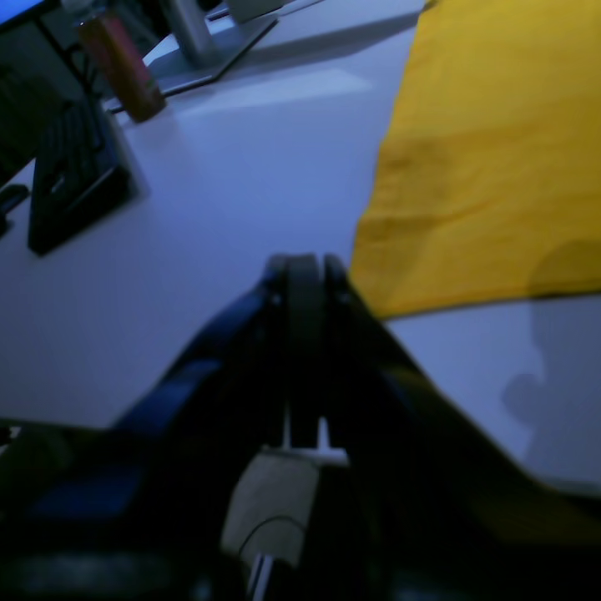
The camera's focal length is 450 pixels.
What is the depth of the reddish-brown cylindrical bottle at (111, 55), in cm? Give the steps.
Physical span ≈ 5.5 cm
Endpoints: (96, 65), (133, 43)
Span in pixels = √((133 - 96)² + (65 - 43)²) = 43 px
Distance from the camera = focal length · physical span / span in pixels = 450 · 5.5 / 43 = 57.6 cm
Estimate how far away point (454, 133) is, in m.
0.304
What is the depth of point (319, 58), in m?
0.522
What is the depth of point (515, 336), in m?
0.194
